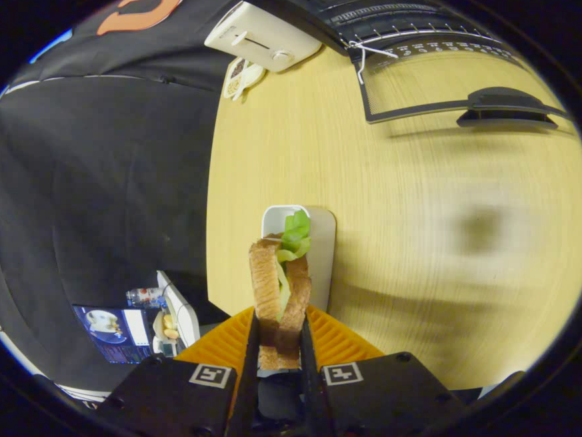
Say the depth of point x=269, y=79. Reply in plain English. Point x=269, y=79 has a depth from the camera of 34.1 centimeters.
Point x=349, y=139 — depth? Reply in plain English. The camera depth at point x=349, y=139 is 21.8 centimeters.
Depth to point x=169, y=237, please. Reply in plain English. Point x=169, y=237 is at a depth of 87.4 centimeters.
